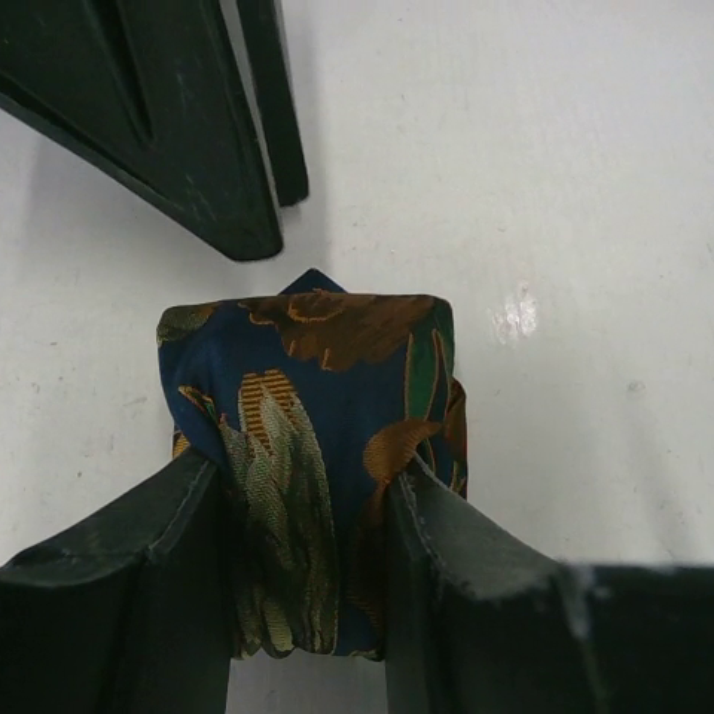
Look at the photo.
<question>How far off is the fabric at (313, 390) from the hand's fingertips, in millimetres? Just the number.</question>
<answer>39</answer>
